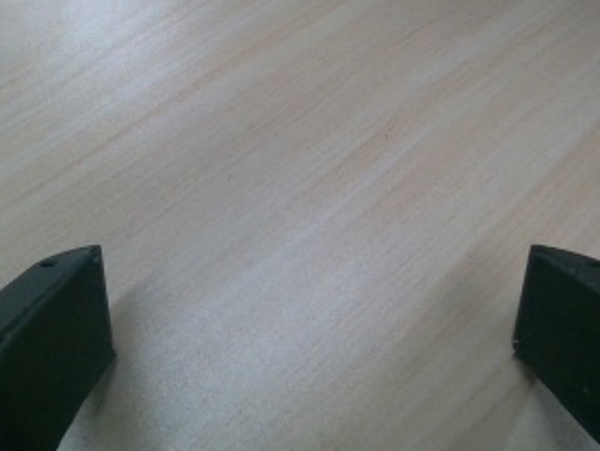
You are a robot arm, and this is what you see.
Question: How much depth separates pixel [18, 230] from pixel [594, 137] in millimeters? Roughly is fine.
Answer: 25 millimetres more distance.

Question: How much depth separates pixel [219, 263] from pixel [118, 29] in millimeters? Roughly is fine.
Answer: 37 millimetres more distance.

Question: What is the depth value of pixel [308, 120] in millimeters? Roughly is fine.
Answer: It's about 136 millimetres away.

